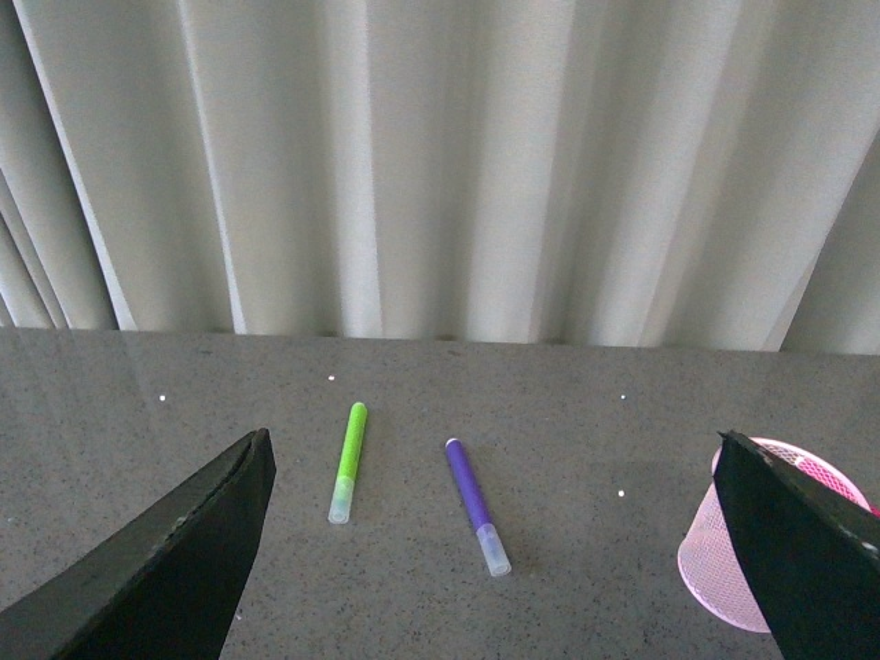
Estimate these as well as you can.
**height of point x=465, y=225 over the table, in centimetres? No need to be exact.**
14

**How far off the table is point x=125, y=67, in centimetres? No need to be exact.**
28

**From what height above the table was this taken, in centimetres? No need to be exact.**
35

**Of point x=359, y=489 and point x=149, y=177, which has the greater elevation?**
point x=149, y=177

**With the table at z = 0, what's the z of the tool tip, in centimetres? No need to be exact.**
28

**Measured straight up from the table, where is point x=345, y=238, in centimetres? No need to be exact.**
12

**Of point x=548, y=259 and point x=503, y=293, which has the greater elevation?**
point x=548, y=259

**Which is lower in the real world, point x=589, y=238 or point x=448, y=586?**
point x=448, y=586

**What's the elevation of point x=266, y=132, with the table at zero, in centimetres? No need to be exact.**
23

